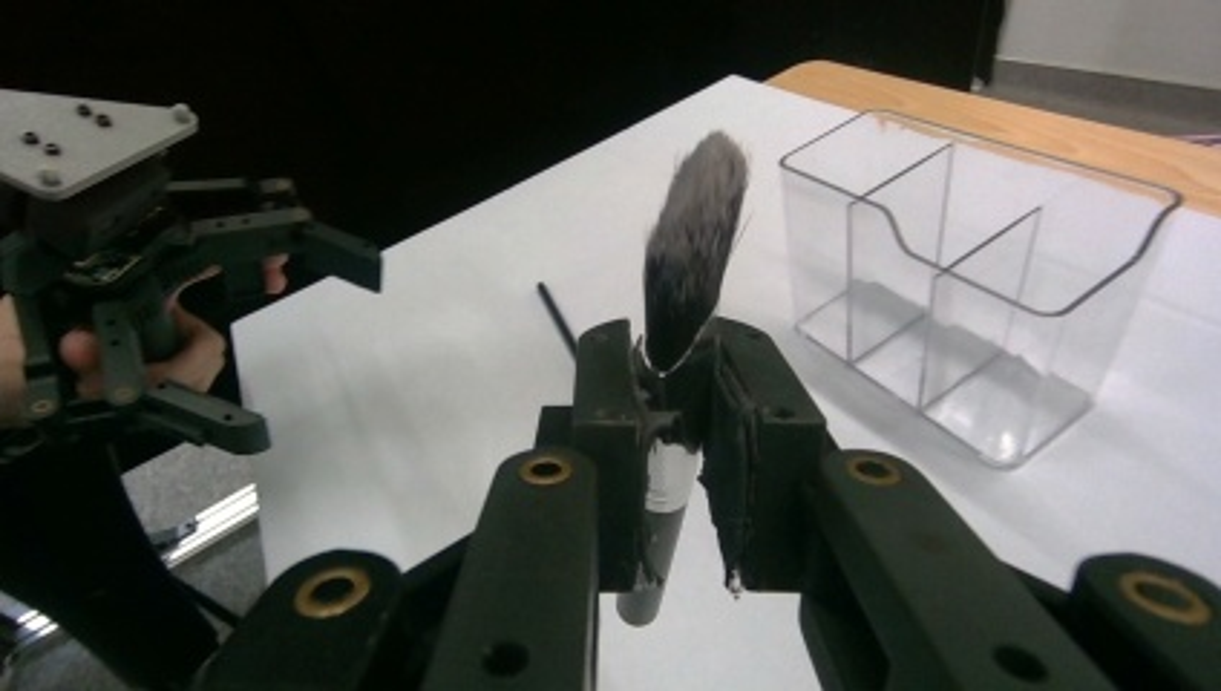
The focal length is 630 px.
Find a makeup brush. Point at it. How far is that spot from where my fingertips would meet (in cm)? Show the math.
Where the fingertips would meet: pixel (658, 392), depth ≈ 11.2 cm
Makeup brush: pixel (692, 237), depth ≈ 8.2 cm
Ahead = object depth - fingertip depth = 8.2 - 11.2 = -3.0 cm
Right of the fingertips ≈ 0.2 cm
Down from the fingertips ≈ -2.2 cm
Total distance = √(ahead² + right² + down²) = √((-3.0)² + 0.2² + (-2.2)²) = 3.7 cm
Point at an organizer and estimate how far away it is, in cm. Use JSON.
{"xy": [931, 266], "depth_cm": 22.4}
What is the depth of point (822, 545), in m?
0.072
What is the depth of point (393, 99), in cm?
111.2
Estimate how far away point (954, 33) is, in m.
1.290
